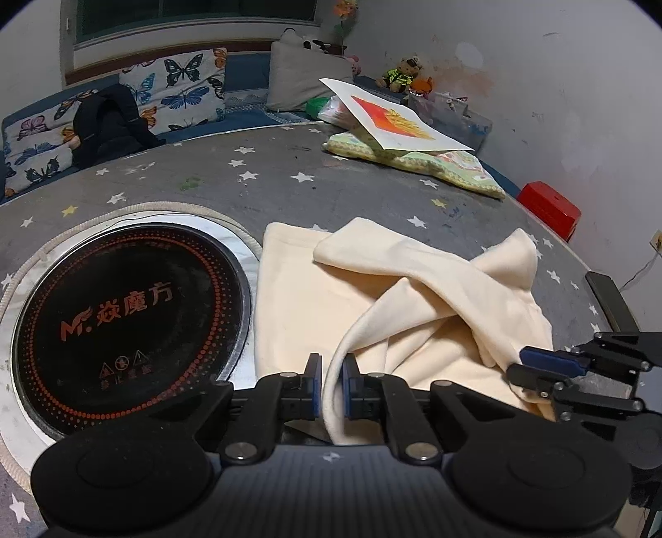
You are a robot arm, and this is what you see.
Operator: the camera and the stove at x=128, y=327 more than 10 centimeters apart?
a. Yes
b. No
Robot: a. Yes
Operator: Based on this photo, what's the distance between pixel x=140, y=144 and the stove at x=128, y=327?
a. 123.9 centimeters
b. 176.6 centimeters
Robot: a. 123.9 centimeters
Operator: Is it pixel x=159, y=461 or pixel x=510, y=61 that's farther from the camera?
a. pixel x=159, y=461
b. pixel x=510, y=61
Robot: b. pixel x=510, y=61
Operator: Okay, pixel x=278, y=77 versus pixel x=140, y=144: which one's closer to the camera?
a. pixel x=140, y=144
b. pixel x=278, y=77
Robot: a. pixel x=140, y=144
